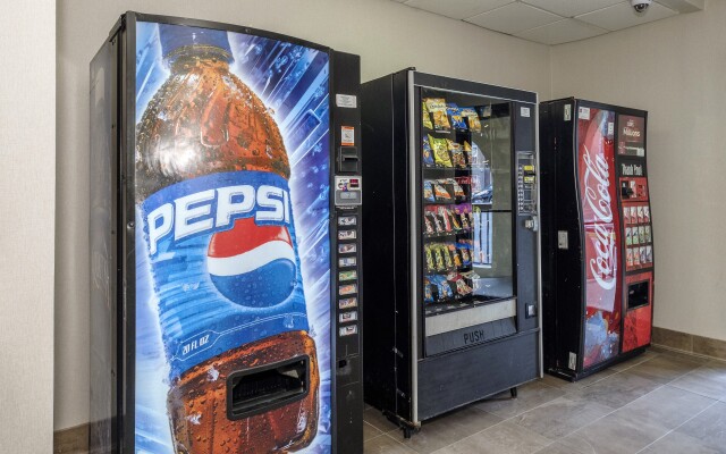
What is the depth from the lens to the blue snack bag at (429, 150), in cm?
278.1
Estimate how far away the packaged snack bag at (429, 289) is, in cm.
282.4
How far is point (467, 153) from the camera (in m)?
2.994
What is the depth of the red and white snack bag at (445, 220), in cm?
288.5
